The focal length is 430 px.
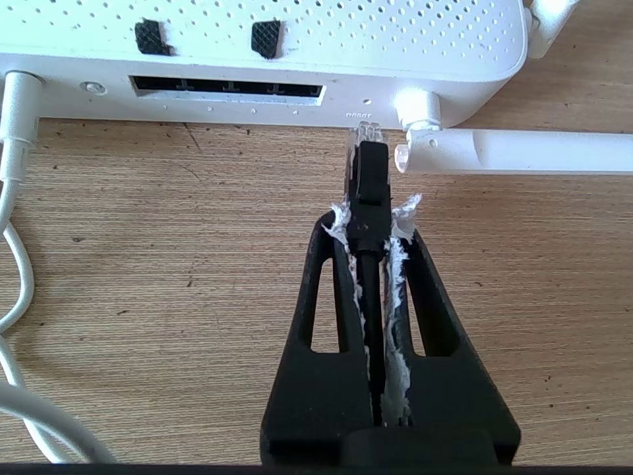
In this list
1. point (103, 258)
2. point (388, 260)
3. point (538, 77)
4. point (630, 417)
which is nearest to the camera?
point (388, 260)

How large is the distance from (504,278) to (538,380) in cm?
3.6

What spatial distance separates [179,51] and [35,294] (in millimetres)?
80

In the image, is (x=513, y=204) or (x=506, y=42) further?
(x=513, y=204)

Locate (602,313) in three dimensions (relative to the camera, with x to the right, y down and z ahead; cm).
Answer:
(10.6, 2.8, 15.4)

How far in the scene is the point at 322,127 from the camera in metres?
0.15

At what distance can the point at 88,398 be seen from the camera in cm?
11.9

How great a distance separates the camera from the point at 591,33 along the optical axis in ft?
0.60

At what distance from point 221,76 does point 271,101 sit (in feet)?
0.06

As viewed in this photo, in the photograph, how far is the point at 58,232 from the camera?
127 millimetres

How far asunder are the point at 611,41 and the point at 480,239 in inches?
4.64

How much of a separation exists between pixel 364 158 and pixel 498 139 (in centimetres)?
5.1

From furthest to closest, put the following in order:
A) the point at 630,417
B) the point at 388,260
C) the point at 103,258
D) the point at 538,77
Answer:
the point at 538,77, the point at 630,417, the point at 103,258, the point at 388,260

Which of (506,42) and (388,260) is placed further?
(506,42)

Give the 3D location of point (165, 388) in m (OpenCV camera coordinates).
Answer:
(-0.044, 0.043, 0.122)

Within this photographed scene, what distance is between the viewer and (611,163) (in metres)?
0.14

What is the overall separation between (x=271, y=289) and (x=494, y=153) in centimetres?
8.2

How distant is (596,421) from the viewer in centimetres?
14.6

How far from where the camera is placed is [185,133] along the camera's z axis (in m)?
0.14

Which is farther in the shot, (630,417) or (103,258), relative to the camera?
(630,417)

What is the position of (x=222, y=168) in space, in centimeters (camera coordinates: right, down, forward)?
(-3.1, -2.3, 14.0)

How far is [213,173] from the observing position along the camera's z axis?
0.14 metres

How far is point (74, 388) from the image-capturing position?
11.9 centimetres
